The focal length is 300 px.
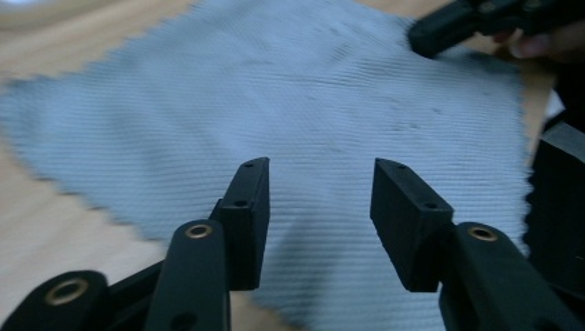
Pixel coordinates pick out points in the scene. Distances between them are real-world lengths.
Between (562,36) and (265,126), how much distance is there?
21.1 cm

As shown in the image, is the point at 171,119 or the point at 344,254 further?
the point at 171,119

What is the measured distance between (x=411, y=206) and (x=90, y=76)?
17.8 cm

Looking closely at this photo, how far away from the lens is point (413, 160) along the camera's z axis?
0.537 feet

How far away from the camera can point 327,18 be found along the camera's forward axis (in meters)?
0.229

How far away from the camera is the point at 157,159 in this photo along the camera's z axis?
0.142 meters

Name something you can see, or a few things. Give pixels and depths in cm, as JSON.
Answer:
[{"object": "cloth", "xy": [276, 104], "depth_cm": 17.3}]

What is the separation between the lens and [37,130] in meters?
0.142

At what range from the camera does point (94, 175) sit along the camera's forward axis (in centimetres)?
13.3

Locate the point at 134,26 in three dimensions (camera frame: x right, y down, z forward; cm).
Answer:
(-10.3, -9.0, 19.3)

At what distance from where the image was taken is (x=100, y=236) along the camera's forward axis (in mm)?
120

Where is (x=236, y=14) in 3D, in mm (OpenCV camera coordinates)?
(-41, -110, 217)

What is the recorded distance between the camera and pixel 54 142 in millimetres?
139

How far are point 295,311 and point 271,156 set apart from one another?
0.072 meters

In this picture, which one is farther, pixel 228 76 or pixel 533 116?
pixel 533 116

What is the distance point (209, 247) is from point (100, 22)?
0.199 meters

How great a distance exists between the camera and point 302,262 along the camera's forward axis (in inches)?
4.93
